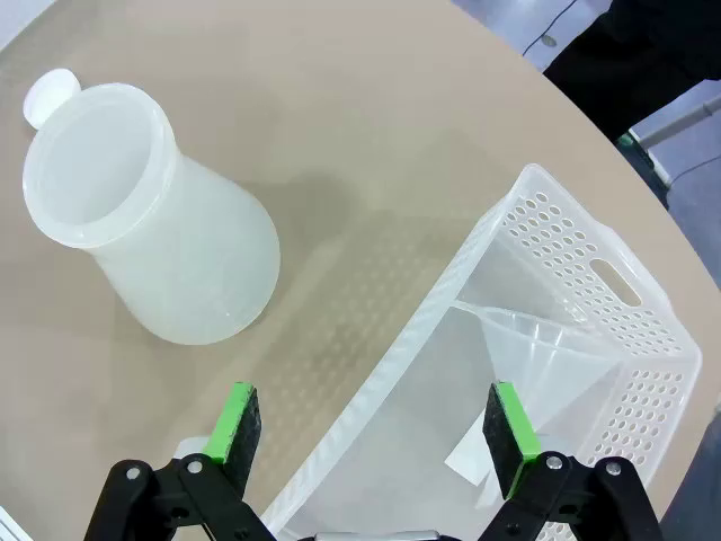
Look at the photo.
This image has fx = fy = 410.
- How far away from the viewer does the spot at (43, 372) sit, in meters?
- about 0.219 meters
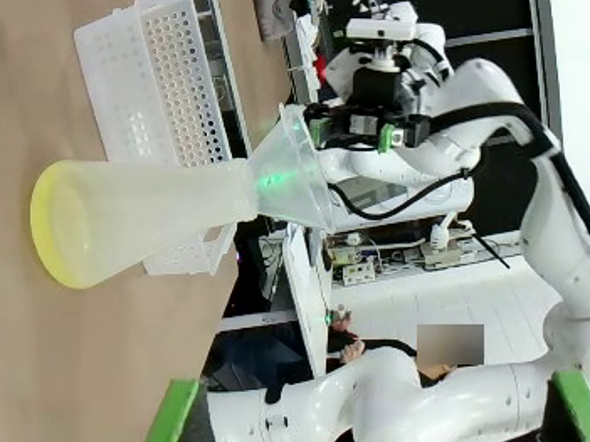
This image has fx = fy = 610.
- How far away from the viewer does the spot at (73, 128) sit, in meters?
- about 0.523 meters
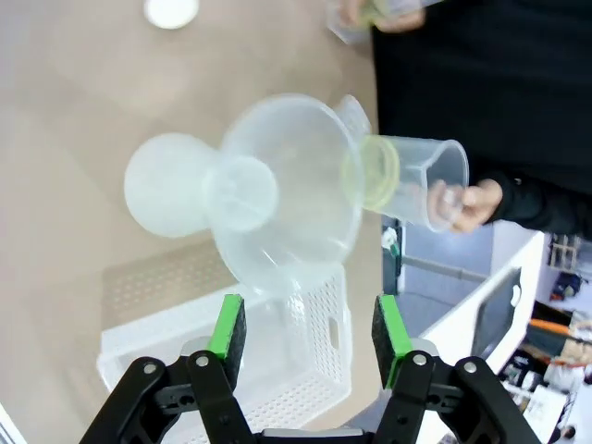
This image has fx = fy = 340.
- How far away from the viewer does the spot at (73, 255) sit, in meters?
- about 0.276 meters
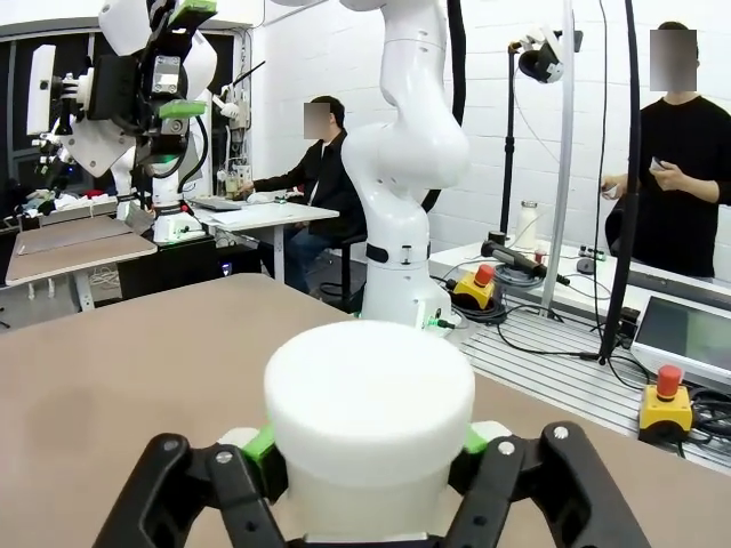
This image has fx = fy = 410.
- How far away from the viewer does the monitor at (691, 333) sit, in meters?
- about 0.654 meters
